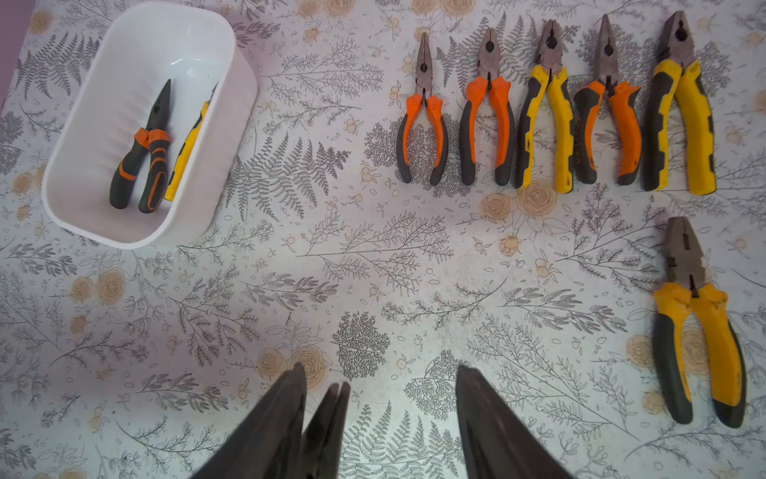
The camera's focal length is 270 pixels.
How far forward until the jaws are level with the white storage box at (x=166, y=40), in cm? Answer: 31.6 cm
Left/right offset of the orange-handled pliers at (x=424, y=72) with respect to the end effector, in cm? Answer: right: 5.0 cm
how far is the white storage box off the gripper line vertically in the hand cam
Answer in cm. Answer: up: 13.7 cm
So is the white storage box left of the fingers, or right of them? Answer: left
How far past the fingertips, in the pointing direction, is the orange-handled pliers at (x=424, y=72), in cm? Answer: 28.0 cm
